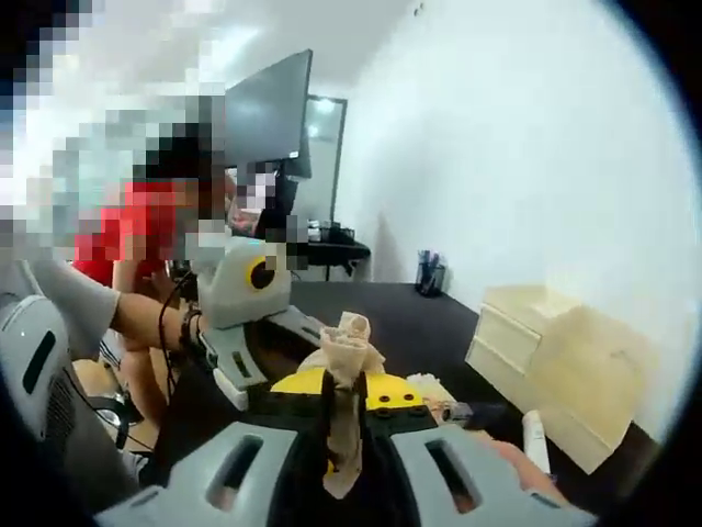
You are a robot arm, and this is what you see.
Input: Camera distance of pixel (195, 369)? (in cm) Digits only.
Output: 26.8
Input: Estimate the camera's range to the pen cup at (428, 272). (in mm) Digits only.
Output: 725
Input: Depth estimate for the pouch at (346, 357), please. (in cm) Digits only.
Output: 10.3
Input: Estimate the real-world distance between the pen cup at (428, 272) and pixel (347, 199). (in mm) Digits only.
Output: 1489
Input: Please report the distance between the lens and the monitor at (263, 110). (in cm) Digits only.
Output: 58.5
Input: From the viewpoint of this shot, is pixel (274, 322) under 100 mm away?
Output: nope
